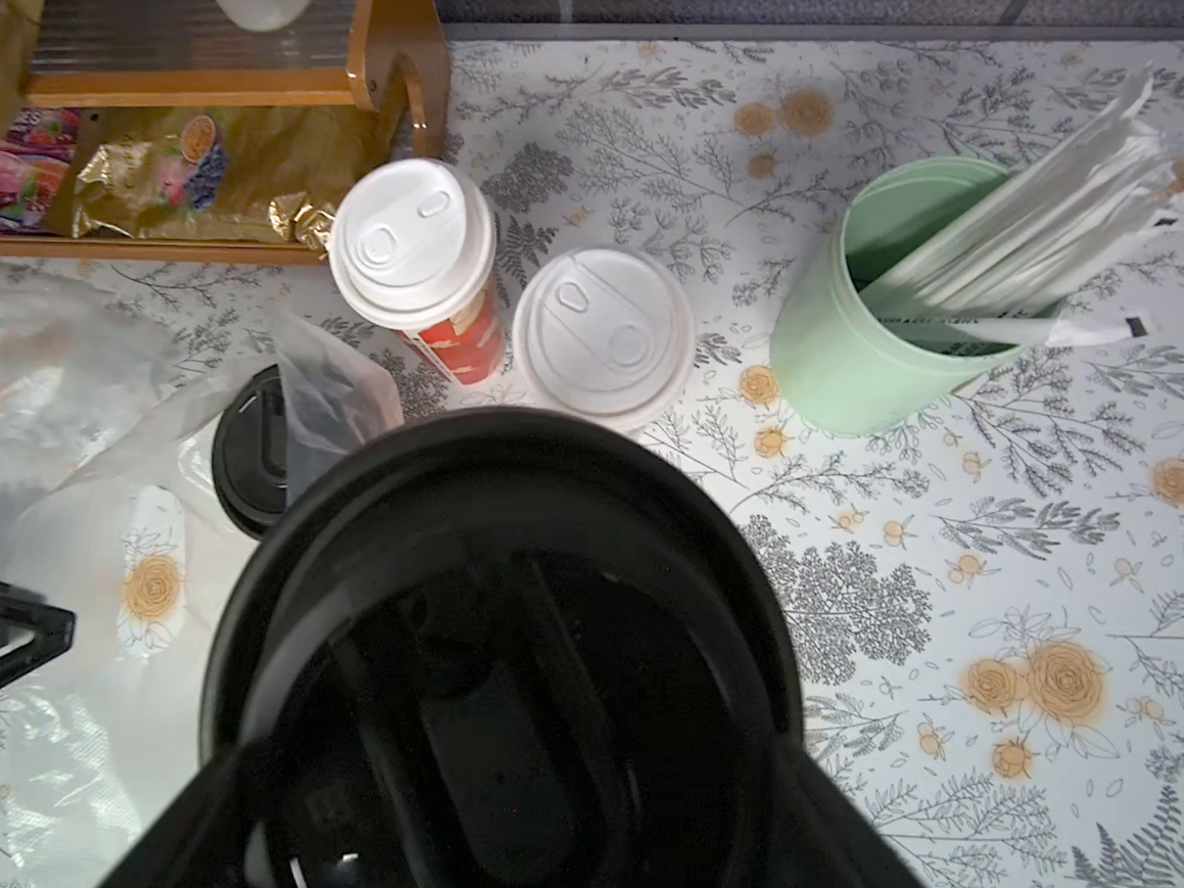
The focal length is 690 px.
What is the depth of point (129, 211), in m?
0.558
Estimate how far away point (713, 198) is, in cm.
53.2
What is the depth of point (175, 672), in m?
0.491
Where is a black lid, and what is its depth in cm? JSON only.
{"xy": [246, 457], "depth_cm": 33.6}
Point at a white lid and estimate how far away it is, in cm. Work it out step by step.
Location: (601, 313)
Endpoints: (519, 300), (690, 364)
Apparent span = sqrt((690 - 519)**2 + (364 - 300)**2) = 183 px
Physical span ~ 8.7 cm
Depth = focal length * physical span / apparent span = 690 * 8.7 / 183 = 32.8 cm
